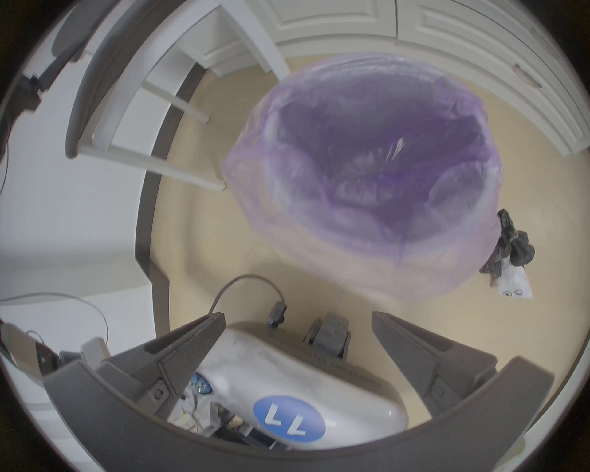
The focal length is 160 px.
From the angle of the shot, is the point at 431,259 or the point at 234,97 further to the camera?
the point at 234,97

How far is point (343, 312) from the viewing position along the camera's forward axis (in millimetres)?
350

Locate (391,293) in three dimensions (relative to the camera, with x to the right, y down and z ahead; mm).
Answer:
(215, 127, 312)

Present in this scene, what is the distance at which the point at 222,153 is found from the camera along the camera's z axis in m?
0.500

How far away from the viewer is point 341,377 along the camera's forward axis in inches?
6.06

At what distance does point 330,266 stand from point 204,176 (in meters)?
0.426

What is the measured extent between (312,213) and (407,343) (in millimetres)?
108

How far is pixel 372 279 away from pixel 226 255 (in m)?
0.423

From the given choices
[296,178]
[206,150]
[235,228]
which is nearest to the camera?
[296,178]

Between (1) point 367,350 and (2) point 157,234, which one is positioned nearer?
(1) point 367,350

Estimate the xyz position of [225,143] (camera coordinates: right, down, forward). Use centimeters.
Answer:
(-24.8, -33.4, 49.6)

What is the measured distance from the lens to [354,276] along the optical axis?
1.127ft

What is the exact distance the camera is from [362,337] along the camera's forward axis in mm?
332

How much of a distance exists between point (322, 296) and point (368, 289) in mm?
111

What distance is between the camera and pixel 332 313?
36.0 centimetres

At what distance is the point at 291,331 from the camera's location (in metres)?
0.399

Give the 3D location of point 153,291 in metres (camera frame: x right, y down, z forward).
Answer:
(-0.650, 0.253, 0.558)

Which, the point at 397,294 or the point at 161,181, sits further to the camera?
the point at 161,181

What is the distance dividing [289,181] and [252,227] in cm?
32.9

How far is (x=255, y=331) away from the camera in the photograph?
211mm

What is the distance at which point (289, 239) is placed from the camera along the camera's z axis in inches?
15.85

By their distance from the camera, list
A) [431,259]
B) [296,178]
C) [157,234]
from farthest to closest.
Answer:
1. [157,234]
2. [431,259]
3. [296,178]

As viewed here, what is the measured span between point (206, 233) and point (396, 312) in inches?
24.30
